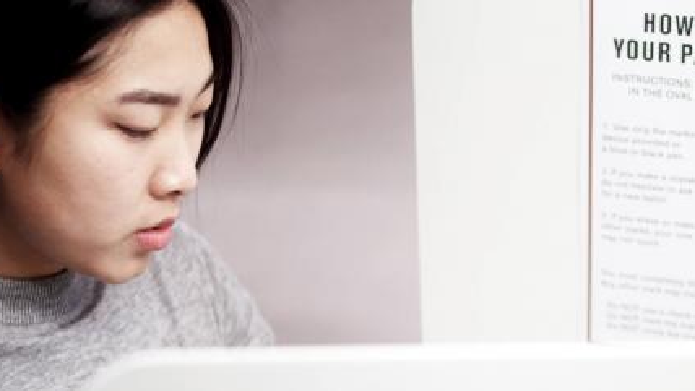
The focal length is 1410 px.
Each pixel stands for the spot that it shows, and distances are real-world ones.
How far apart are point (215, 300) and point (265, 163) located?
213cm

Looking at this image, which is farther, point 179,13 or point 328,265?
point 328,265

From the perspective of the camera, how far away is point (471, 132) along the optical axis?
1152 mm

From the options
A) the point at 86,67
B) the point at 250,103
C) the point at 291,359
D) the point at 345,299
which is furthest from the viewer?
the point at 250,103

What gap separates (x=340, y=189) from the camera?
331 cm

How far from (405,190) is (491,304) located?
6.82 ft

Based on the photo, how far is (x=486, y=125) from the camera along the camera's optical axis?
1148 mm

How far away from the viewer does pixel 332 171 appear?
3.40 meters

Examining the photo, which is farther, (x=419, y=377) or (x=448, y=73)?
(x=448, y=73)

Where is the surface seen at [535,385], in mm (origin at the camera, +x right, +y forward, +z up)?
(86, 638, -87)

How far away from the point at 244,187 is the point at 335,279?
50cm

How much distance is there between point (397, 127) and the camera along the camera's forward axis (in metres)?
3.57

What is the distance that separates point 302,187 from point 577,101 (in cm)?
224

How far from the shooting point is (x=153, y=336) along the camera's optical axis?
123 cm

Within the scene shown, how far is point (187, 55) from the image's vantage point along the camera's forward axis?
39.4 inches

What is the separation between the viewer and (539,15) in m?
1.10

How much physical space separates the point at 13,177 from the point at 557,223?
429 mm

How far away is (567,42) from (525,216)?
15 centimetres

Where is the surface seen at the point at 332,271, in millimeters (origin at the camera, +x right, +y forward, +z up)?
(-32, 2976, -161)

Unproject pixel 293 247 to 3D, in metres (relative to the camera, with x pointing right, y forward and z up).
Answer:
(-0.12, 3.08, -0.11)

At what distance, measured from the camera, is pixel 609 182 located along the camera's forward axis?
1.12 metres

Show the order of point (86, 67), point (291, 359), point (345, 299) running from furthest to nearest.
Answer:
point (345, 299) → point (86, 67) → point (291, 359)

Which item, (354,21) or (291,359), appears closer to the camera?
(291,359)
